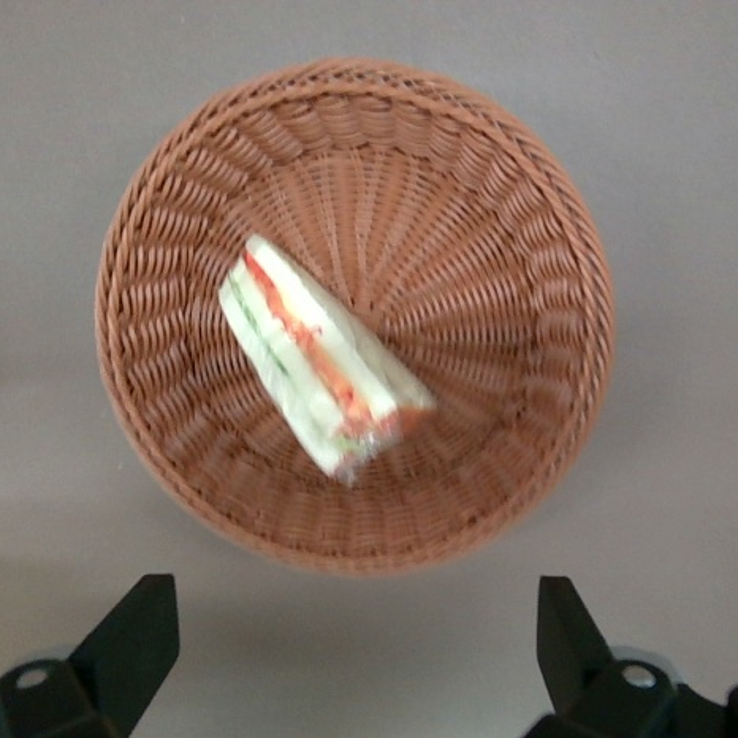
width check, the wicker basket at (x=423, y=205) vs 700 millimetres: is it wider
no
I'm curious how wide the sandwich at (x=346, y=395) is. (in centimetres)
My estimate is 5.9 centimetres.
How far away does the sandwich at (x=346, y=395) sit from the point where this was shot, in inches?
That's 11.3 inches.
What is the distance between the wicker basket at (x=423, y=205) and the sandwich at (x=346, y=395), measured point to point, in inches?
Estimated: 5.6 inches.
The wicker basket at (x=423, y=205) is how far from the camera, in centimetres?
36.6 centimetres or so.
